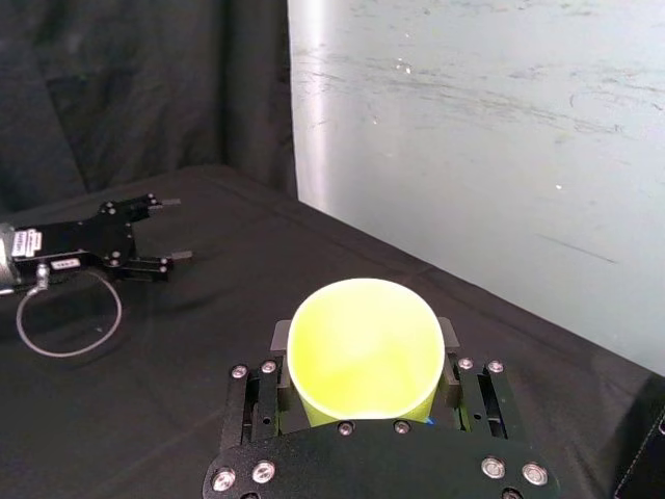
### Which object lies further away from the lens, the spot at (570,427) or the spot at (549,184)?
spot at (549,184)

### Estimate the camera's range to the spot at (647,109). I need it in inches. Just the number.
20.1

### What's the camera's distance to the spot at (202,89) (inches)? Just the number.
32.0

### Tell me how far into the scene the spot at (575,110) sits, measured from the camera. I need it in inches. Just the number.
22.6

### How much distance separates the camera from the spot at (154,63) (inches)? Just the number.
29.1

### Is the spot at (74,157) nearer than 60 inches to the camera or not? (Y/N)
Y

